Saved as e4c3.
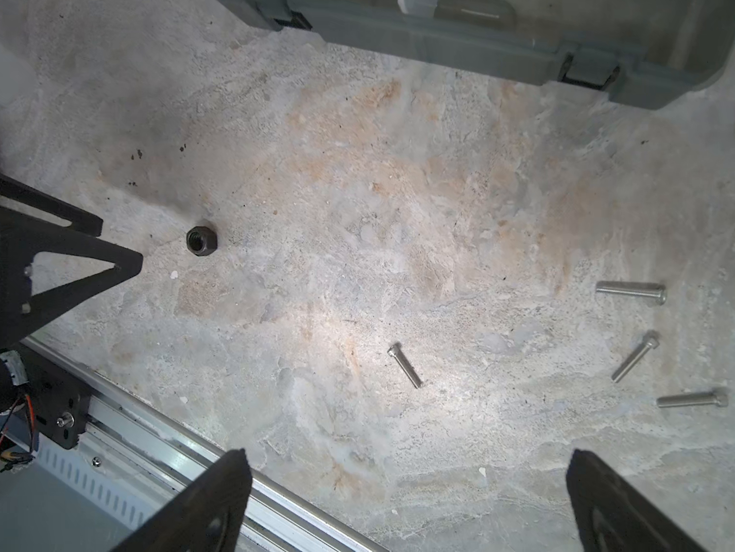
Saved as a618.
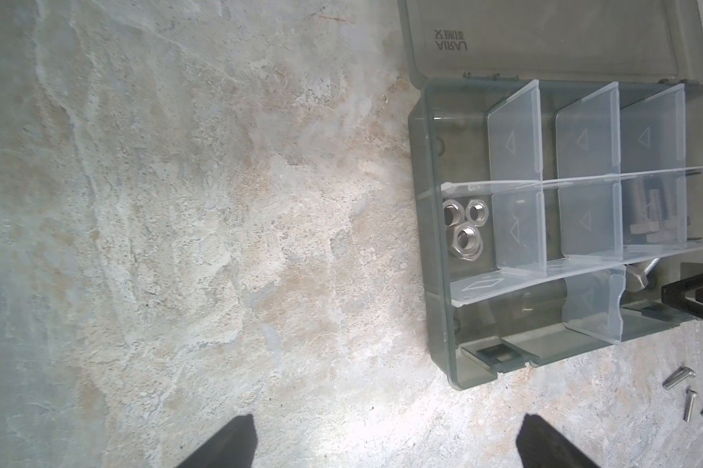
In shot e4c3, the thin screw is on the right.
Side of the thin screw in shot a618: right.
